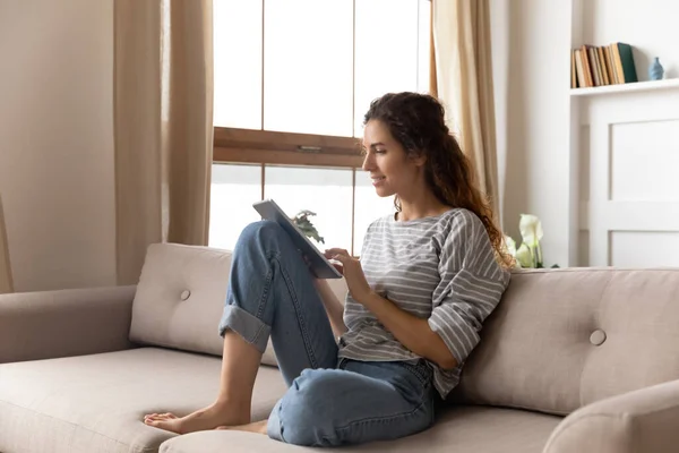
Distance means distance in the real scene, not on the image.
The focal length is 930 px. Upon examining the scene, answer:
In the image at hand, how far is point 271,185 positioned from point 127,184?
85 centimetres

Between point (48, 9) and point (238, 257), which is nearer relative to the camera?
point (238, 257)

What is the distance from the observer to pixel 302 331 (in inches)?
78.5

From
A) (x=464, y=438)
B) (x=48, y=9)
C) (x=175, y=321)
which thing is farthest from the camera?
(x=48, y=9)

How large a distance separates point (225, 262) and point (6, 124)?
0.97 meters

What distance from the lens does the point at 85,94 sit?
3252 mm

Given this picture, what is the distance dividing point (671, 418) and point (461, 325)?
701 mm

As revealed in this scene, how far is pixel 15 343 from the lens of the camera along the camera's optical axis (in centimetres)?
259

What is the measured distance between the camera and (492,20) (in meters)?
4.79

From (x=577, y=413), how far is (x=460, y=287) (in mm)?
713

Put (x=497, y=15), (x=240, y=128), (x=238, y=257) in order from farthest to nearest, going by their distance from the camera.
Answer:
(x=497, y=15) → (x=240, y=128) → (x=238, y=257)

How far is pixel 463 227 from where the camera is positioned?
1.99 m

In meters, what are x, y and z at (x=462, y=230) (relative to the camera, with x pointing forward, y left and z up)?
(1.99, -0.26, -0.01)

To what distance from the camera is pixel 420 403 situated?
184cm

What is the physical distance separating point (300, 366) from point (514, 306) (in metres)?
0.48

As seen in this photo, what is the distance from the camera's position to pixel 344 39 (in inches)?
166

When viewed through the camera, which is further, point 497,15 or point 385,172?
point 497,15

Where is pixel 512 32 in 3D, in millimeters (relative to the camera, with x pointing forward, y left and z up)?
(4754, -881, 991)

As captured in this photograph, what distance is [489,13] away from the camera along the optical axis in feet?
15.0

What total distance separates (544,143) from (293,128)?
4.46ft

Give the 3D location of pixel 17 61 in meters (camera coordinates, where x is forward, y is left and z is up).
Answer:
(3.10, 1.07, 0.55)

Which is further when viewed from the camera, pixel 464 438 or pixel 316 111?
pixel 316 111

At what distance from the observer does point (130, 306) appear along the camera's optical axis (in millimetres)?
2873
